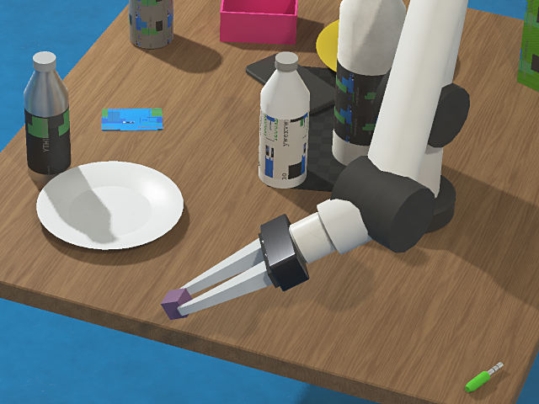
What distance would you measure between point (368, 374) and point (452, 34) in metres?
0.424

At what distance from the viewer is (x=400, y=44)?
248.8cm

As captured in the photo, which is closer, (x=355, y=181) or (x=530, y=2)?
(x=355, y=181)

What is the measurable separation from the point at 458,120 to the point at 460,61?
0.422 m

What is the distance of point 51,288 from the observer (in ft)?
8.602

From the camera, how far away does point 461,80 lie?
3.030 m

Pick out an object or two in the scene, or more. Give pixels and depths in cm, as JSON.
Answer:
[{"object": "cube", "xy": [175, 302], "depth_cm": 243.2}, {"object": "plug", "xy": [482, 378], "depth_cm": 248.9}]

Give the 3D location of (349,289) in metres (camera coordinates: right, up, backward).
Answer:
(0.102, -0.112, -2.635)

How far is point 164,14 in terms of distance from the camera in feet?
9.980

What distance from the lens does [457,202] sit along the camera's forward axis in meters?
2.790

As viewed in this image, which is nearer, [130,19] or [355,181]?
[355,181]

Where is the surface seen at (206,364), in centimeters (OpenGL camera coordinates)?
(-10.6, -27.4, -347.9)

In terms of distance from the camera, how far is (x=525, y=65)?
118.24 inches

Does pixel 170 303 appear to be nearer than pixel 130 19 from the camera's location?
Yes

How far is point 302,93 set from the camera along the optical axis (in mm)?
2732

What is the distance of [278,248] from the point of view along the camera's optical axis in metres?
2.407

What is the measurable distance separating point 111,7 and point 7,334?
3.520 feet

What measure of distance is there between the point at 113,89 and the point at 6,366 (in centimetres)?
68.2
